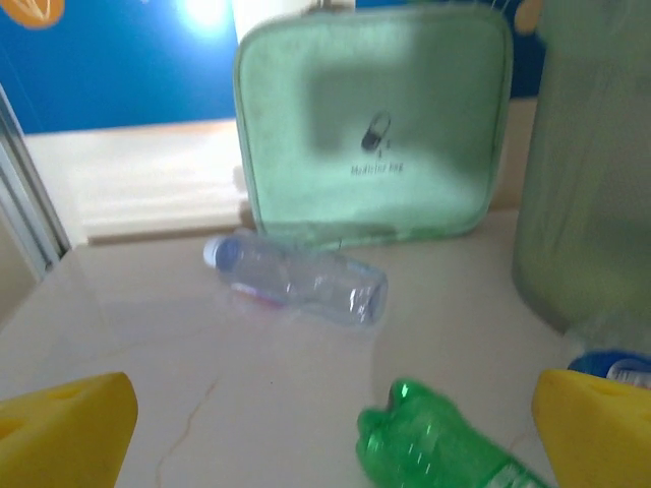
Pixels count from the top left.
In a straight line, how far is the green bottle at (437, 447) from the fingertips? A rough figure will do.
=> about 13 cm
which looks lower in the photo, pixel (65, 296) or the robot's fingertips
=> the robot's fingertips
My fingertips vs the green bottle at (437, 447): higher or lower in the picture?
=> higher
